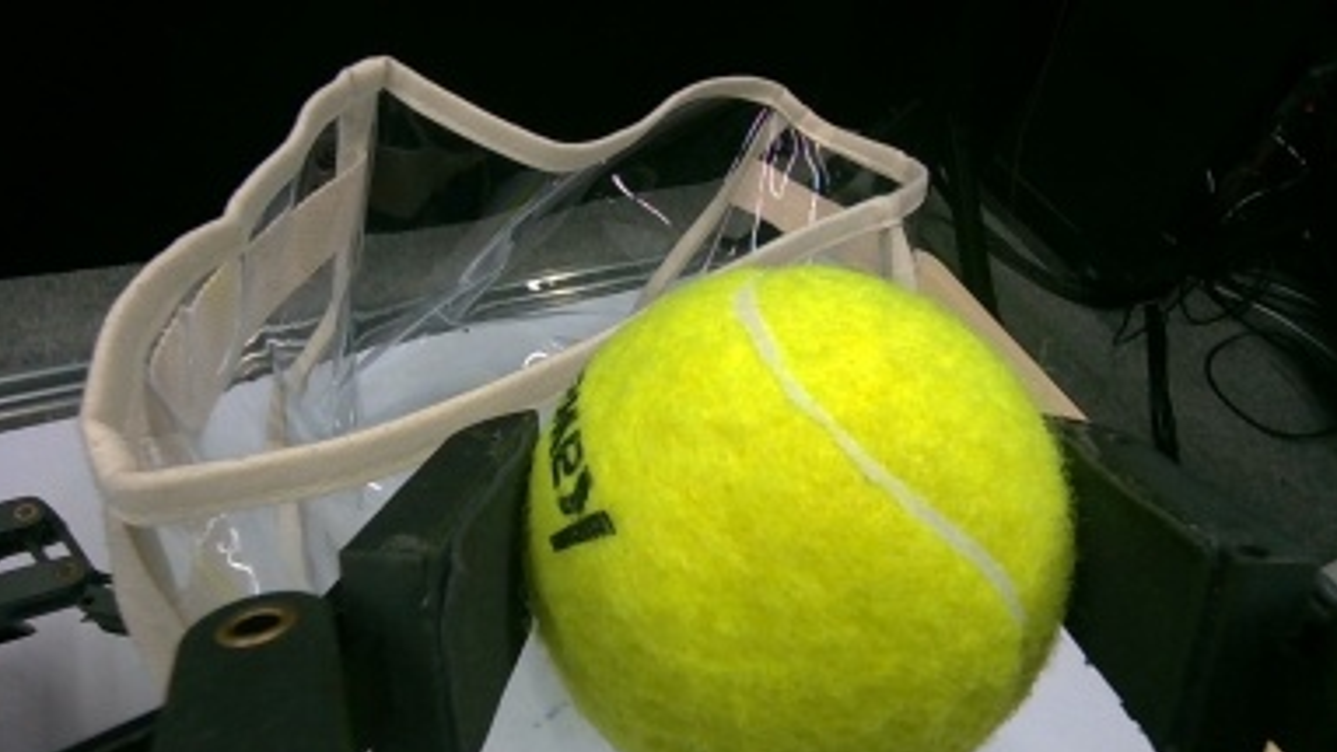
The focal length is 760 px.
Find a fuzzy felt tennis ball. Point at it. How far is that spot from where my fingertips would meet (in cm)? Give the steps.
Where the fingertips would meet: at (783, 463), depth ≈ 11.2 cm
Fuzzy felt tennis ball: at (806, 540), depth ≈ 7.0 cm
Forward = object depth - fingertip depth = 7.0 - 11.2 = -4.2 cm
Right of the fingertips ≈ -0.1 cm
Down from the fingertips ≈ 0.5 cm
Distance = sqrt(forward^2 + right^2 + down^2) = sqrt((-4.2)^2 + (-0.1)^2 + 0.5^2) = 4.2 cm
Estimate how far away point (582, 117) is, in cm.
126.2
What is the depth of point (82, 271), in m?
1.233
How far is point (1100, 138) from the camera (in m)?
1.352
